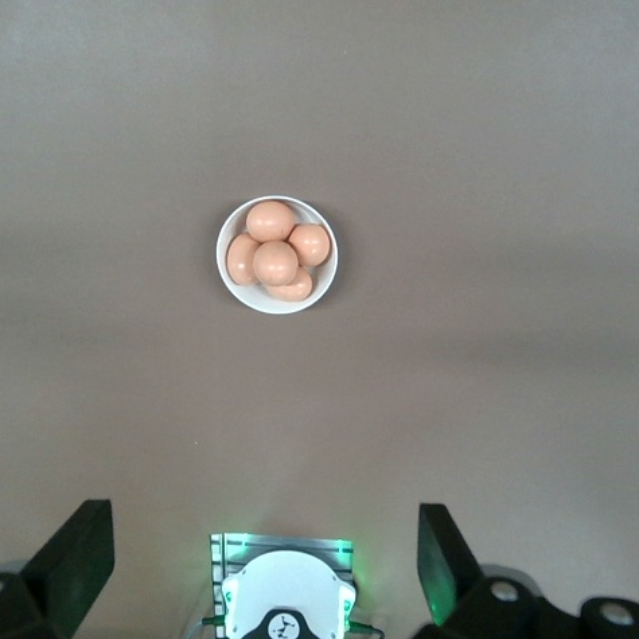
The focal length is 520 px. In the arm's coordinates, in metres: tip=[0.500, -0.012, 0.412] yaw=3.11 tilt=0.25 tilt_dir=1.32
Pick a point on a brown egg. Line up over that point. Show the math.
Brown egg: at (276, 261)
Where the gripper would land: (310, 251)
Error right in the picture ≈ -0.031 m
Error up in the picture ≈ -0.005 m
Picture right, in the arm's axes = (cos(yaw), sin(yaw)) = (cos(3.11), sin(3.11)) = (-1.000, 0.032)
Picture up, in the arm's axes = (-sin(yaw), cos(yaw)) = (-0.032, -1.000)
Move = error right * picture right + error up * picture up = -0.031 * (-1.000, 0.032) + (-0.005) * (-0.032, -1.000) = (0.031, 0.004) m
Goal = tip + move = (0.500, -0.012) + (0.031, 0.004) = (0.531, -0.008) m
Distance to move = sqrt(0.031^2 + 0.004^2) = 0.031 m
Lined up before the move (within 0.02 m)? 0.031 >= 0.02, so no
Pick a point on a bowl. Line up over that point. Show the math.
Bowl: at (254, 296)
Where the gripper would land: (310, 251)
Error right in the picture ≈ -0.057 m
Error up in the picture ≈ -0.049 m
Picture right, in the arm's axes = (cos(yaw), sin(yaw)) = (cos(3.11), sin(3.11)) = (-1.000, 0.032)
Picture up, in the arm's axes = (-sin(yaw), cos(yaw)) = (-0.032, -1.000)
Move = error right * picture right + error up * picture up = -0.057 * (-1.000, 0.032) + (-0.049) * (-0.032, -1.000) = (0.059, 0.047) m
Goal = tip + move = (0.500, -0.012) + (0.059, 0.047) = (0.559, 0.035) m
Distance to move = sqrt(0.059^2 + 0.047^2) = 0.075 m
Lined up before the move (within 0.02 m)? 0.075 >= 0.02, so no
